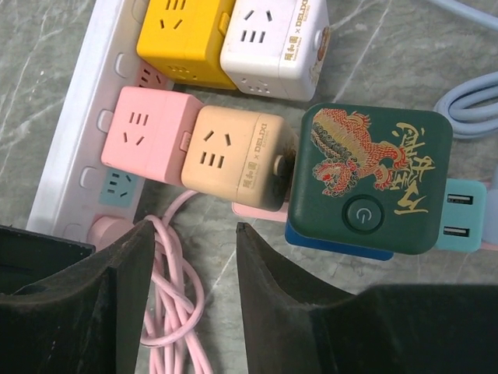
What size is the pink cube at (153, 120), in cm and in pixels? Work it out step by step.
Actual size ≈ 5.9 cm
Endpoints: (140, 175), (162, 89)
Size in the image = √((162 - 140)² + (175 - 89)²) = 89 px
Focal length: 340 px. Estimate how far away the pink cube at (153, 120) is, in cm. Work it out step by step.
Depth = focal length × actual size / size in the image = 340 × 5.9 / 89 = 22.5 cm
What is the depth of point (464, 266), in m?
0.247
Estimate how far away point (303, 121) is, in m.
0.142
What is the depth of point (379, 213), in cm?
12.9
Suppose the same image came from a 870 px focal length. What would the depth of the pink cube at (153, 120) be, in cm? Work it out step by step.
Depth = focal length × actual size / size in the image = 870 × 5.9 / 89 = 57.7 cm
